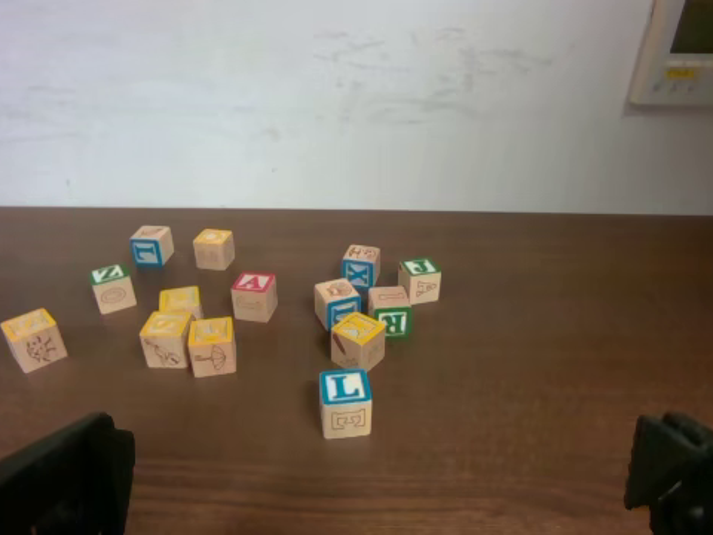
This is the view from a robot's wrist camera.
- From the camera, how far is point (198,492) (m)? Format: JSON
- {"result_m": 0.273}
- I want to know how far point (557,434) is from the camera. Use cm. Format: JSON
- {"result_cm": 31.3}
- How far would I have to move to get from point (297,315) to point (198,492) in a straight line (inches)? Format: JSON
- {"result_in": 7.1}
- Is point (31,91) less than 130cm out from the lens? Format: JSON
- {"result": true}
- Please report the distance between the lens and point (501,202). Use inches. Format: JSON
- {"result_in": 24.9}
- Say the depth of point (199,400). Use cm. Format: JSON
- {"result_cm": 33.5}
